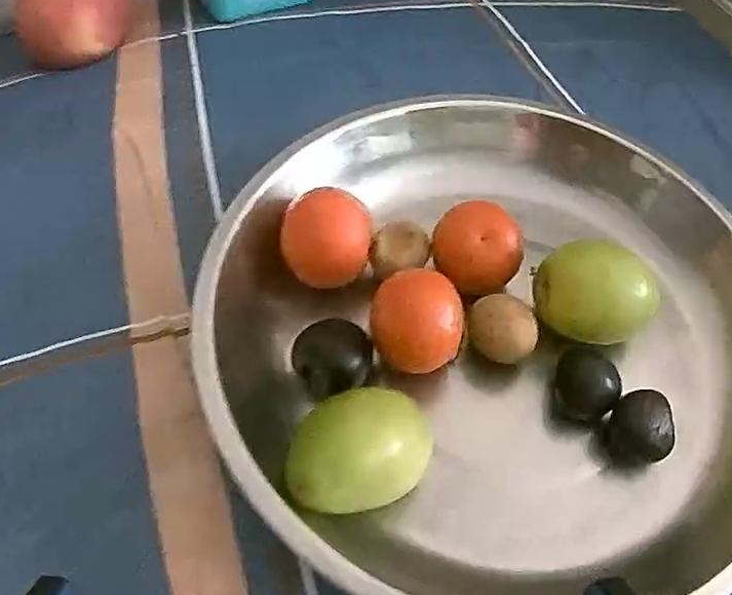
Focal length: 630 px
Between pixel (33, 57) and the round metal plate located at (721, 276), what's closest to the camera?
The round metal plate located at (721, 276) is in front.
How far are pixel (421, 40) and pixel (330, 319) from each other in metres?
That's roughly 0.216 m.
